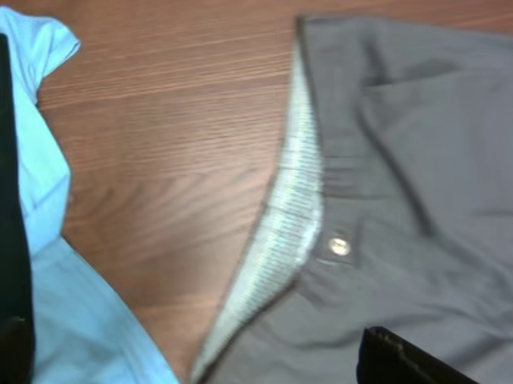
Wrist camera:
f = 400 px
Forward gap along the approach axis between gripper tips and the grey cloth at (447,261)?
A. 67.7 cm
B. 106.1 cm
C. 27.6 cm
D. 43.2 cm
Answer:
C
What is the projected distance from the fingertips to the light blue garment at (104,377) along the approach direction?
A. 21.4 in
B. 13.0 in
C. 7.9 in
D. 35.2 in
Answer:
C
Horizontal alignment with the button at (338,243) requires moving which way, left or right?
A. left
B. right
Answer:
B
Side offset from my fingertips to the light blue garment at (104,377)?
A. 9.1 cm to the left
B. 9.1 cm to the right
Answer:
A
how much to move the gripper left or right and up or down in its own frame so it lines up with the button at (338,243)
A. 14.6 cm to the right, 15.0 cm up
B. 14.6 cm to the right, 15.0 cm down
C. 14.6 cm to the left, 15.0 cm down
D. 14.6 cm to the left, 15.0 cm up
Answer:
B
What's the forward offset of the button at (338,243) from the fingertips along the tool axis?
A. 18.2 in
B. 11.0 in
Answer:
B
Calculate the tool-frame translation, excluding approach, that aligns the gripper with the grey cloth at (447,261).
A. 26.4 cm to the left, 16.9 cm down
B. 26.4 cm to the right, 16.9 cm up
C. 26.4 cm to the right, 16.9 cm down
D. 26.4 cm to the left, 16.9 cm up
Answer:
C
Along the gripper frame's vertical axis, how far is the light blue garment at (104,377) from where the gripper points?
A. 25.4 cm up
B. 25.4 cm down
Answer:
B
